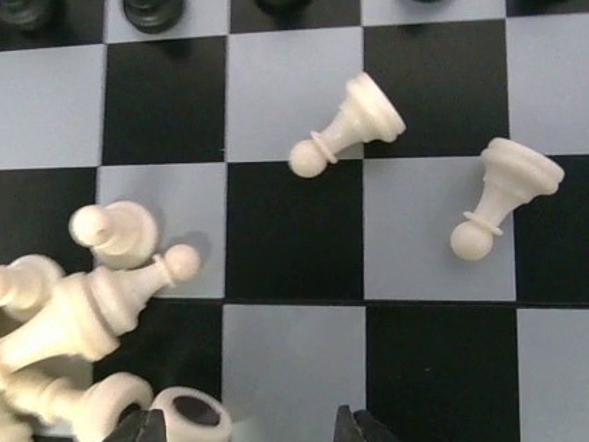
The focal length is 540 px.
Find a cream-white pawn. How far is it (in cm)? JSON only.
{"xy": [519, 175], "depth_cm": 10.4}
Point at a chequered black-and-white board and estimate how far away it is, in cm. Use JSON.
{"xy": [525, 367], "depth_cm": 11.2}
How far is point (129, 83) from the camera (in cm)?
13.2
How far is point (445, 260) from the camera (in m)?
0.12
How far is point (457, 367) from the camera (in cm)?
11.4
